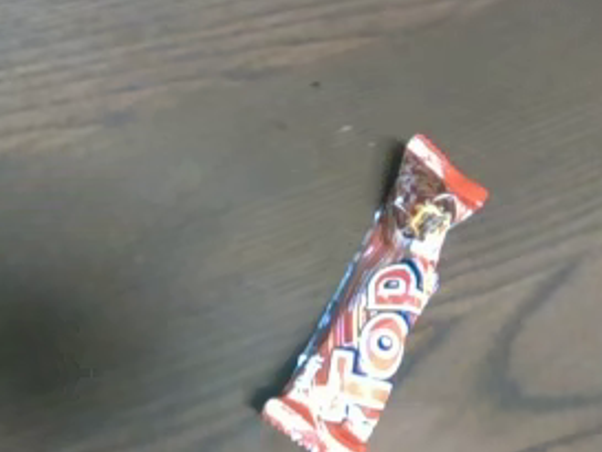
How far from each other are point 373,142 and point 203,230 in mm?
117

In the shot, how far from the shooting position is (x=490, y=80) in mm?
467

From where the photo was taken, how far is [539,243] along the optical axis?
41.4 cm

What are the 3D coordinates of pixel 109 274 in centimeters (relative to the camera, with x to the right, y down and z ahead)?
(-9.8, 2.5, 35.7)

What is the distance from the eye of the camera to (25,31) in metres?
0.423

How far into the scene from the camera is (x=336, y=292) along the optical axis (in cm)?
37.5

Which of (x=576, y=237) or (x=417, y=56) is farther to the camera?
(x=417, y=56)

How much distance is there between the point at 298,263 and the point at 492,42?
8.42 inches

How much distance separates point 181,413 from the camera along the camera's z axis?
33.0cm

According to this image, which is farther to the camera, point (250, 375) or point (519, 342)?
point (519, 342)

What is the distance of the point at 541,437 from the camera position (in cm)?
35.9

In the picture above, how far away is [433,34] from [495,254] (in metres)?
0.159

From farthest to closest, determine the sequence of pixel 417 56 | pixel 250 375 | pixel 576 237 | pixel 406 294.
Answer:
pixel 417 56 > pixel 576 237 > pixel 406 294 > pixel 250 375

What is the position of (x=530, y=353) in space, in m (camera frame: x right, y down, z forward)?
(0.118, 0.067, 0.380)

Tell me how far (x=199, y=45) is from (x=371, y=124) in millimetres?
115

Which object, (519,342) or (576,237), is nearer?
(519,342)

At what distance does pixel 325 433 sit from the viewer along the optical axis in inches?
13.05

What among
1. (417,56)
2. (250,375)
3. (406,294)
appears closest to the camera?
(250,375)

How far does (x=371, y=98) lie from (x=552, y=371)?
0.616 feet

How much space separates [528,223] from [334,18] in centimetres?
17.7

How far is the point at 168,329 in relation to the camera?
1.144ft

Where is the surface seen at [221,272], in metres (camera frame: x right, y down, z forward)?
(-0.042, 0.024, 0.369)

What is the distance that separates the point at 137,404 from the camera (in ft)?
1.075
